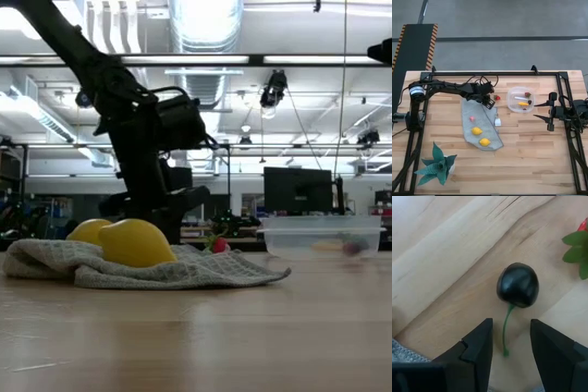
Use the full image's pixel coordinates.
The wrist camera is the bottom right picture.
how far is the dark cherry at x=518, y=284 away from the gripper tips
28 mm
